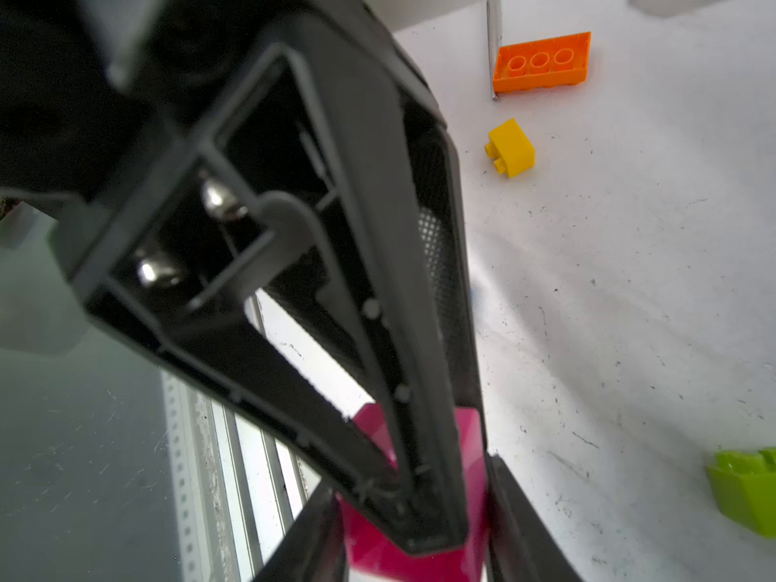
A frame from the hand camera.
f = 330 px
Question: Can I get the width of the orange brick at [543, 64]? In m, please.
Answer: Approximately 0.038 m.

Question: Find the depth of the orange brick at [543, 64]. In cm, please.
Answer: Approximately 24.9 cm.

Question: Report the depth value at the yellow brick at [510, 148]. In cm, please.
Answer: Approximately 22.4 cm.

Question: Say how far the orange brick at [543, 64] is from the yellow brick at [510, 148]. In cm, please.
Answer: Approximately 8.1 cm.

